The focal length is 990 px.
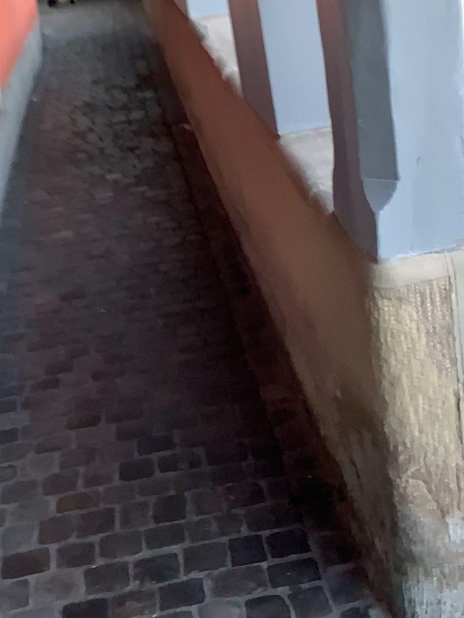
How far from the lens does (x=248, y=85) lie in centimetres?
248

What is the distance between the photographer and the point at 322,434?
2.06 m

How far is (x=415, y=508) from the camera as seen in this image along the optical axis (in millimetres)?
1802

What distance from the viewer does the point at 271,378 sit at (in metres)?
2.74

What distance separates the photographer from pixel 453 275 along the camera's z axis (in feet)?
5.32

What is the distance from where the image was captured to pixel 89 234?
157 inches

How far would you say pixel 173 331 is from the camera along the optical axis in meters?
3.14

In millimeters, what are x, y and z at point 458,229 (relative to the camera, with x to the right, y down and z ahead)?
(364, -129, 1608)

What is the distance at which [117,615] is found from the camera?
80.3 inches

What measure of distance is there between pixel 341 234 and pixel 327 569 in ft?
2.62

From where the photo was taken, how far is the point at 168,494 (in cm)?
238

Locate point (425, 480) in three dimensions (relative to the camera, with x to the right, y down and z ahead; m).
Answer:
(0.33, 0.29, 1.77)

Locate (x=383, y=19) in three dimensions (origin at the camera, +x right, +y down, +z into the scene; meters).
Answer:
(0.23, -0.43, 1.46)
